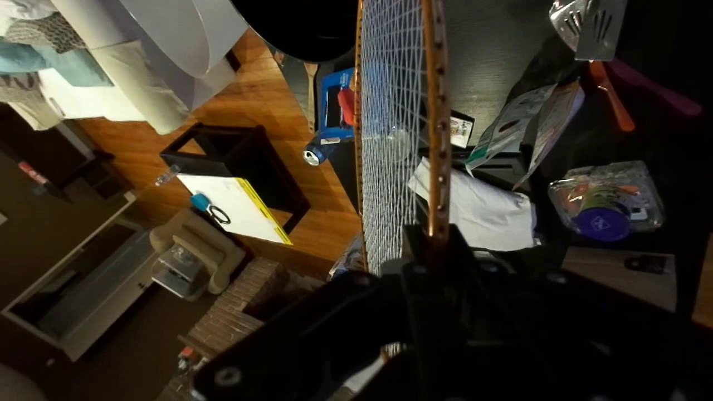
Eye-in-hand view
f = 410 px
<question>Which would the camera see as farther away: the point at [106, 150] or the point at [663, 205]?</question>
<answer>The point at [106, 150].</answer>
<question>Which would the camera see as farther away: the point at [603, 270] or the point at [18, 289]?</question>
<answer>The point at [18, 289].</answer>
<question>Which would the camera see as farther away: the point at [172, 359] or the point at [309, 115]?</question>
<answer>The point at [172, 359].</answer>
